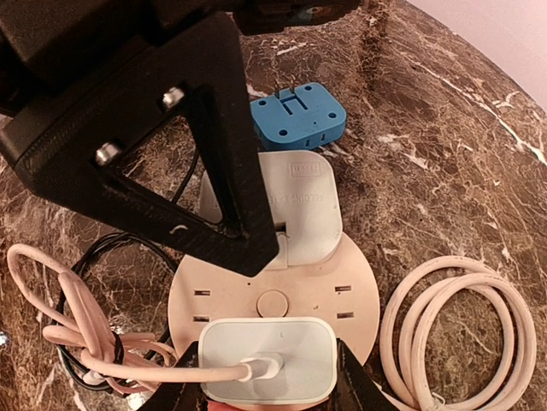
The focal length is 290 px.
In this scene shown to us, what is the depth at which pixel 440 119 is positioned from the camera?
216 mm

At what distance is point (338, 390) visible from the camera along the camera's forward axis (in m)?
0.075

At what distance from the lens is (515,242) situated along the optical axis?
157 mm

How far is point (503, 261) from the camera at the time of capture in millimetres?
152

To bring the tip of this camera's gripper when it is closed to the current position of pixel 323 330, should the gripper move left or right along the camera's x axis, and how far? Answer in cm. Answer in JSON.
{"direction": "right", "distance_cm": 1.7}

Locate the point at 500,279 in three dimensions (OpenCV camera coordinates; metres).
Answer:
(0.151, 0.047, 0.142)

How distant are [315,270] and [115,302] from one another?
12.6 centimetres

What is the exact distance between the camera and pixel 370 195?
18.6 centimetres

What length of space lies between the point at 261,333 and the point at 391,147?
0.175 metres

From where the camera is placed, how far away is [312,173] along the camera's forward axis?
0.463 feet

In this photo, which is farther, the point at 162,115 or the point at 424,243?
the point at 424,243

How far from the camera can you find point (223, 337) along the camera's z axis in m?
0.082

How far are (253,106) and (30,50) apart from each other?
184 millimetres

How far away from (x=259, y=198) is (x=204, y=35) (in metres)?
0.051

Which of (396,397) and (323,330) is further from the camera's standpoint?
(396,397)

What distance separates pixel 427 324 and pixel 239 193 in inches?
5.01

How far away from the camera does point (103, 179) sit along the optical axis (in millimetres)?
62

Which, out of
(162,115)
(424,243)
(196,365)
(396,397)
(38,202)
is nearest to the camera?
(162,115)

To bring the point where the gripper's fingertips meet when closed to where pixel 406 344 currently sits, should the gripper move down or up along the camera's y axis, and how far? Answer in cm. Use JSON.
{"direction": "down", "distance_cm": 2.3}

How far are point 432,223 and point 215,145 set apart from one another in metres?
0.157

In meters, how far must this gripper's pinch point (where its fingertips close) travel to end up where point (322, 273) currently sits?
0.049

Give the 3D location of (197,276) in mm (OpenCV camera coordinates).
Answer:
(-32, 33, 132)

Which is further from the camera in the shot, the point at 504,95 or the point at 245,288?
the point at 504,95

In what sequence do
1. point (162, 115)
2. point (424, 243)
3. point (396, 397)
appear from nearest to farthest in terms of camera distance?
point (162, 115), point (396, 397), point (424, 243)

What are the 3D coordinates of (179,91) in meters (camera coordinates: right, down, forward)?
(-0.020, -0.027, 0.064)

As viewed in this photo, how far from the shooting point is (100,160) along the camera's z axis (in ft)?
0.193

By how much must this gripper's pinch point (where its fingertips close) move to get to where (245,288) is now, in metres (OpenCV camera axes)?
(-0.009, -0.015, 0.034)
